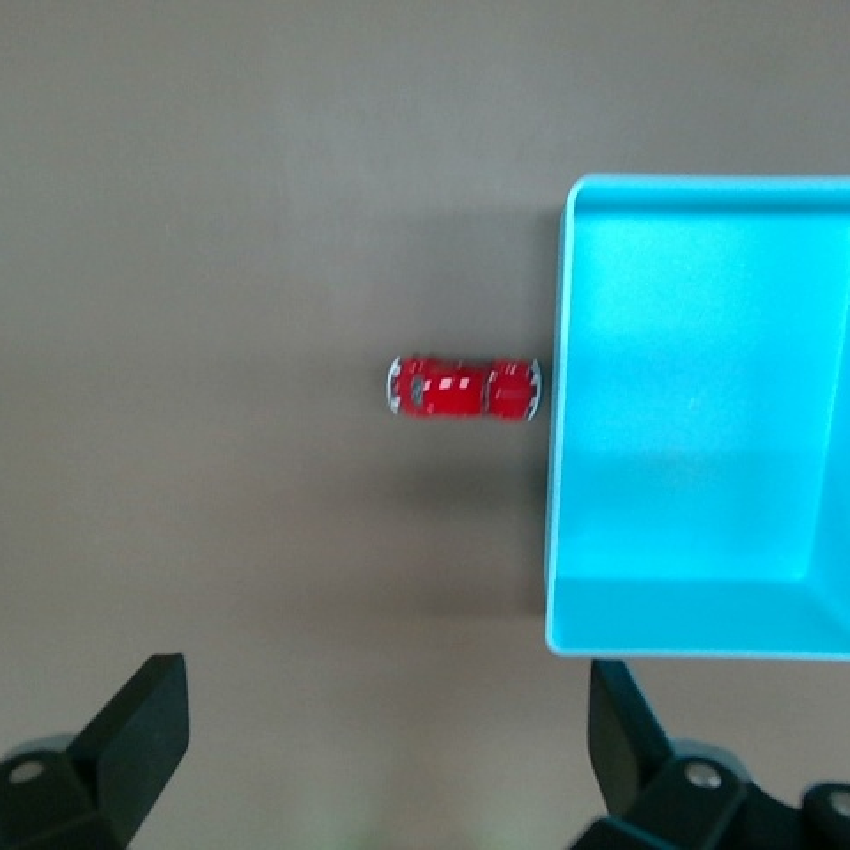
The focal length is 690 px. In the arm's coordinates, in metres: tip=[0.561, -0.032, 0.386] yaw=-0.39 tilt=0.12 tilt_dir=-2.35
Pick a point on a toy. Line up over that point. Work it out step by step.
Toy: pixel (463, 388)
Where the gripper would land: (442, 400)
Offset right in the picture ≈ 0.015 m
Offset up in the picture ≈ 0.008 m
Picture right, in the arm's axes = (cos(yaw), sin(yaw)) = (cos(-0.39), sin(-0.39)) = (0.925, -0.380)
Picture up, in the arm's axes = (-sin(yaw), cos(yaw)) = (0.380, 0.925)
Move = offset right × picture right + offset up × picture up = 0.015 × (0.925, -0.380) + 0.008 × (0.380, 0.925) = (0.017, 0.002) m
New position = tip + move = (0.561, -0.032) + (0.017, 0.002) = (0.578, -0.030) m
Distance to move = √(0.017² + 0.002²) = 0.017 m
Already lined up (within 0.02 m)? 0.017 < 0.02, so yes
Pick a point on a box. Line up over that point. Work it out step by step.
Box: pixel (702, 406)
Where the gripper would land: (442, 400)
Offset right in the picture ≈ 0.201 m
Offset up in the picture ≈ -0.011 m
Picture right, in the arm's axes = (cos(yaw), sin(yaw)) = (cos(-0.39), sin(-0.39)) = (0.925, -0.380)
Picture up, in the arm's axes = (-sin(yaw), cos(yaw)) = (0.380, 0.925)
Move = offset right × picture right + offset up × picture up = 0.201 × (0.925, -0.380) + (-0.011) × (0.380, 0.925) = (0.182, -0.087) m
New position = tip + move = (0.561, -0.032) + (0.182, -0.087) = (0.743, -0.119) m
Distance to move = √(0.182² + (-0.087)²) = 0.202 m
Already lined up (within 0.02 m)? 0.202 ≥ 0.02, so no
